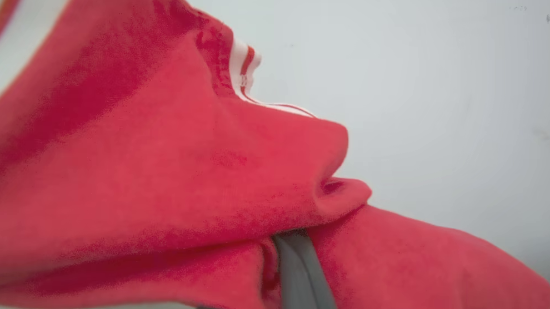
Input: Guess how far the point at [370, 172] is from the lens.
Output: approximately 53 cm
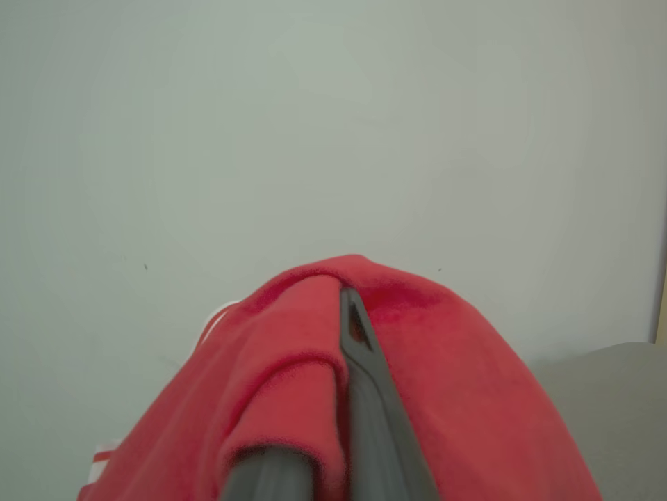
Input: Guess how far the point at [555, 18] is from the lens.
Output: approximately 69 cm
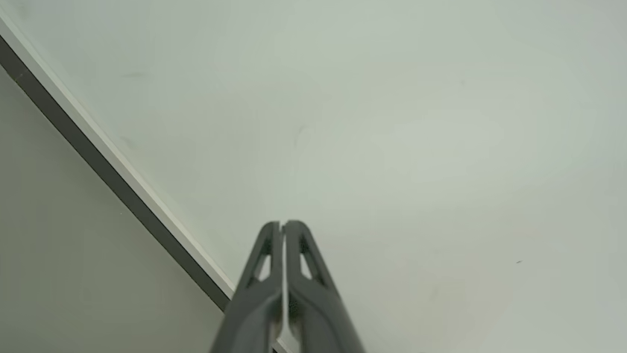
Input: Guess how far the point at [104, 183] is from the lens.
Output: approximately 65 cm
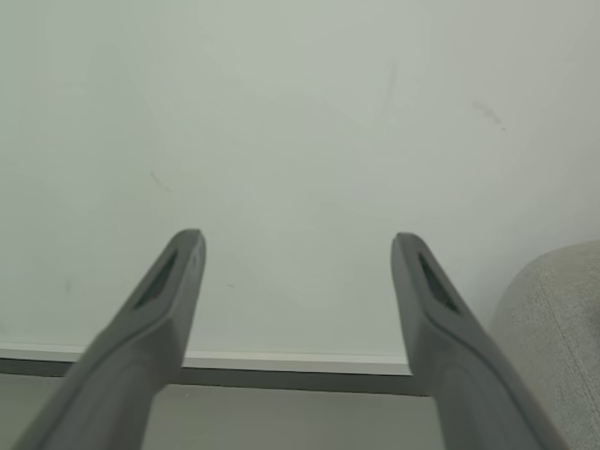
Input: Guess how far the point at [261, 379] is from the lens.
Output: approximately 78 cm
